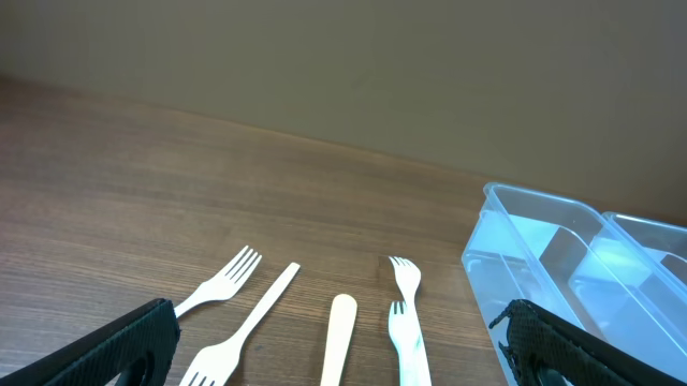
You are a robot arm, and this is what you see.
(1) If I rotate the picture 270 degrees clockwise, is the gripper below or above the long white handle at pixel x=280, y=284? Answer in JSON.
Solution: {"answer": "above"}
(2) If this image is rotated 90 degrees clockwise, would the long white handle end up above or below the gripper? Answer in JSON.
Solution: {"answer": "above"}
